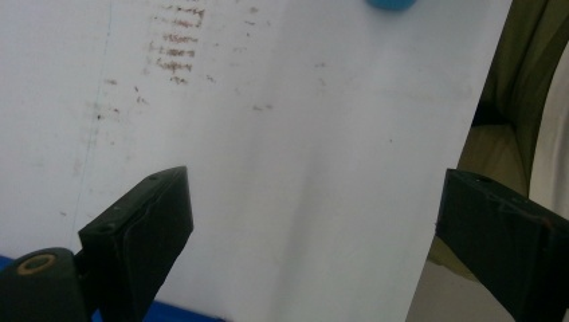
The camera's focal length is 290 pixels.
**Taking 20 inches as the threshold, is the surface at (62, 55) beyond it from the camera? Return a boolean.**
false

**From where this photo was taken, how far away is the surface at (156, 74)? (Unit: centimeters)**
It's roughly 23.7 centimeters from the lens.

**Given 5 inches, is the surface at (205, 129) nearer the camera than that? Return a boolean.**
false

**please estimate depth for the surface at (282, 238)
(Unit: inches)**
That's 9.4 inches.

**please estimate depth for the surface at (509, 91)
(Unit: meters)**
Depth: 0.325 meters.

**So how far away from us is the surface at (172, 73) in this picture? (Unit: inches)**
Roughly 9.3 inches.

